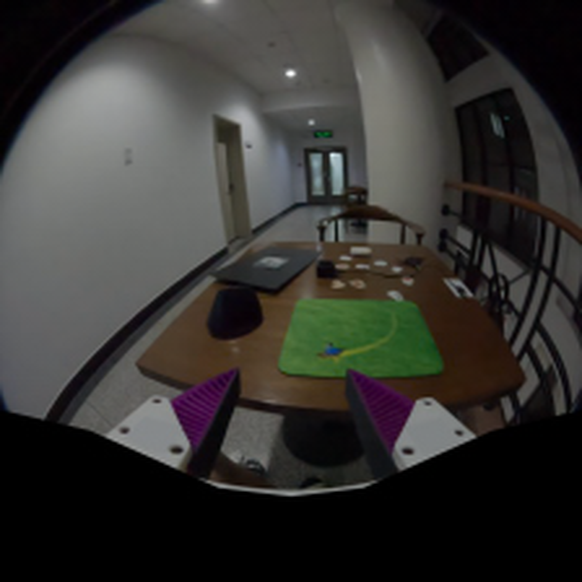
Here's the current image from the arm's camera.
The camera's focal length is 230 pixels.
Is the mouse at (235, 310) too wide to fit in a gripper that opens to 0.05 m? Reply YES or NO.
YES
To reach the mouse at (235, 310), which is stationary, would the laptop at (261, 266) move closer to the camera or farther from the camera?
closer
